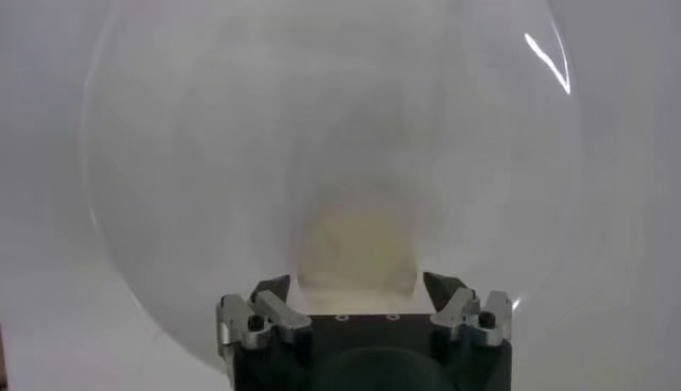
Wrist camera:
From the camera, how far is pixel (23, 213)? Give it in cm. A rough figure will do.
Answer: It's 20 centimeters away.
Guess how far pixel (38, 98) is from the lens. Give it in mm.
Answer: The depth is 192 millimeters.
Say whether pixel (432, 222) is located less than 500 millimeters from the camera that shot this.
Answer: Yep.
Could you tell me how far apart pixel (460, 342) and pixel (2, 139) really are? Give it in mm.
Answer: 259 millimeters or so.
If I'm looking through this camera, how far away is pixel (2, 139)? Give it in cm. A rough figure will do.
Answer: Pixel (2, 139) sits about 19 centimeters away.
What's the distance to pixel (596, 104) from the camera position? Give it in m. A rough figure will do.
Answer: 0.28 meters, roughly.
